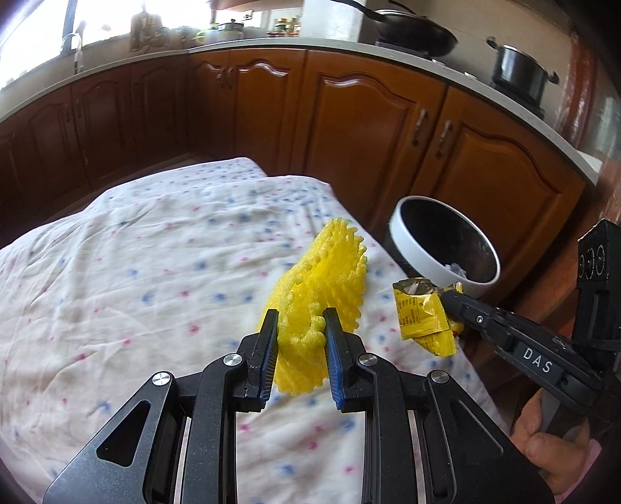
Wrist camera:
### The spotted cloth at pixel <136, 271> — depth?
Somewhere near 21.9 cm.

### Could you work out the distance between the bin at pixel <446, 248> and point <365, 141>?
Around 40.4 cm.

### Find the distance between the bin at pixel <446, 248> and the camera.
39.4 cm, roughly.

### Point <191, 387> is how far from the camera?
That's 6.7 cm.

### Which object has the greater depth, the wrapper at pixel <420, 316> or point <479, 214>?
That's point <479, 214>.

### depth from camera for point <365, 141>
I'd say 62.7 cm.

